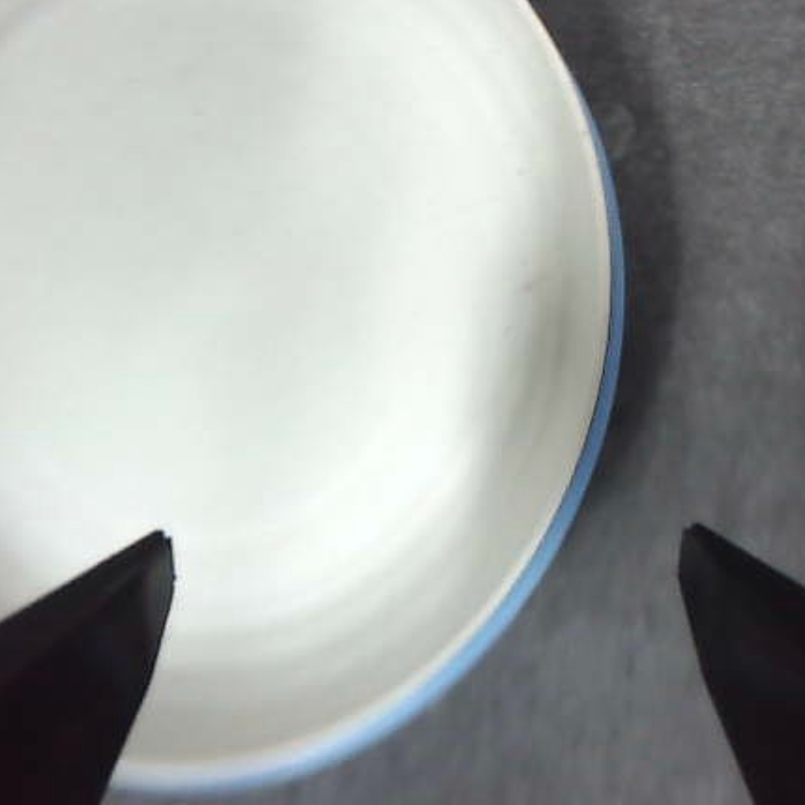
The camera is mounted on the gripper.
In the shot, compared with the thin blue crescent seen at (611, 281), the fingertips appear lower.
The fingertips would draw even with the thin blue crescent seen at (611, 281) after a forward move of 57 millimetres.
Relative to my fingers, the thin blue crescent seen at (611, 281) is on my right.
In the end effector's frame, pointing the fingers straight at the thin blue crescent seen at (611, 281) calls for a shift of 36 millimetres right and 25 millimetres up.
